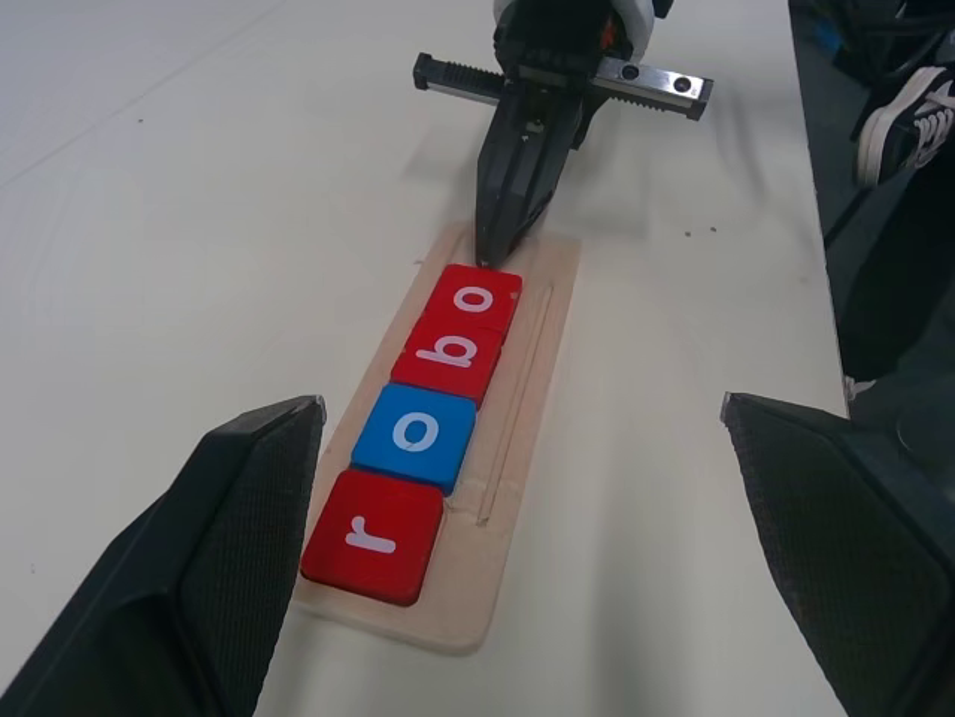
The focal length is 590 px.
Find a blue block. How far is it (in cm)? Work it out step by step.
Position in the image: (415, 433)
Edge pixels: (369, 418), (464, 450)
Span in the image = √((464 − 369)² + (450 − 418)²) = 100 px
Actual span ≈ 3.1 cm
Distance = focal length × actual span / span in the image = 590 × 3.1 / 100 = 18.3 cm
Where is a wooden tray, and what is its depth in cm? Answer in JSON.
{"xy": [449, 620], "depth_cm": 14.8}
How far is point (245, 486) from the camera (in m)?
0.072
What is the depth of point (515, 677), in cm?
14.2
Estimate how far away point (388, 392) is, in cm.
18.8
